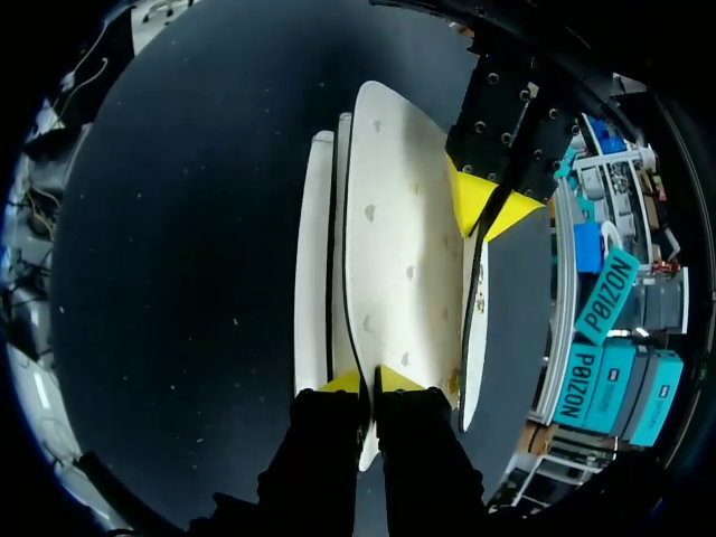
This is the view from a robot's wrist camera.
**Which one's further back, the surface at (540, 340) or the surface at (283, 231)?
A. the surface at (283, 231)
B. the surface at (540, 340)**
B

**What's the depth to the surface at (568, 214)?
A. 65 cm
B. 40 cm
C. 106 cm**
A

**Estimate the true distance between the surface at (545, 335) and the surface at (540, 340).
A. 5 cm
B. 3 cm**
B

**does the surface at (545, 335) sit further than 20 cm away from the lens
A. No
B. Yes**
B

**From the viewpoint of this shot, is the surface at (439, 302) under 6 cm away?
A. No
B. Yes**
A

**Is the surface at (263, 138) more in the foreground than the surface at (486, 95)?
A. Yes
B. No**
B

